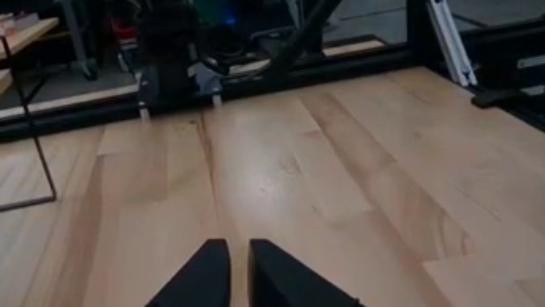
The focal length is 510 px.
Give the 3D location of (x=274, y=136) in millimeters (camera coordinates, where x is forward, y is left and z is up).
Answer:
(638, -1, 20)

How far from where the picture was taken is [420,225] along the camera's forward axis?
0.44m

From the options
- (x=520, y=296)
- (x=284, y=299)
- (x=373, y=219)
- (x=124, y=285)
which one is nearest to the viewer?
(x=284, y=299)

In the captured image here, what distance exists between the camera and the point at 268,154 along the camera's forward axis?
0.60 meters

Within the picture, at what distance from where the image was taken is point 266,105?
74.4cm

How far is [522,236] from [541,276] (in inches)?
1.85

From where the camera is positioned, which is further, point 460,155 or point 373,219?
point 460,155

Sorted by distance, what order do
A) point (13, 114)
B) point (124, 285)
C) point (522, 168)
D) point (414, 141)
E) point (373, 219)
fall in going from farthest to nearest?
point (13, 114) > point (414, 141) > point (522, 168) > point (373, 219) > point (124, 285)

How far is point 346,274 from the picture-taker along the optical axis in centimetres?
38.7

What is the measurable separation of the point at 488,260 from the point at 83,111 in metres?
0.62

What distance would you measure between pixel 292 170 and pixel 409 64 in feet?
1.17

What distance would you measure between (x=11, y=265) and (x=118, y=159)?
220 mm

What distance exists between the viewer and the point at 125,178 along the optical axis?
0.58 metres

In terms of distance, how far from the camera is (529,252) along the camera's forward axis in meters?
0.40

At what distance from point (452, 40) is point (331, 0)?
173 millimetres

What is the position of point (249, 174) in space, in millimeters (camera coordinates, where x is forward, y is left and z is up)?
(550, 26, -23)

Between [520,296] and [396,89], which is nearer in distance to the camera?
[520,296]

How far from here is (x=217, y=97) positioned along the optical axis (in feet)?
2.54

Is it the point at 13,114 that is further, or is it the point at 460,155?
the point at 13,114

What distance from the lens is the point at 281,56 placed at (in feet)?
2.64

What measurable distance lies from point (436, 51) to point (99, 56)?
4546mm

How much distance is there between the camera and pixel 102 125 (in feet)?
2.48

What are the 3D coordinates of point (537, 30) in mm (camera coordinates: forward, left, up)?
(824, -386, 180)
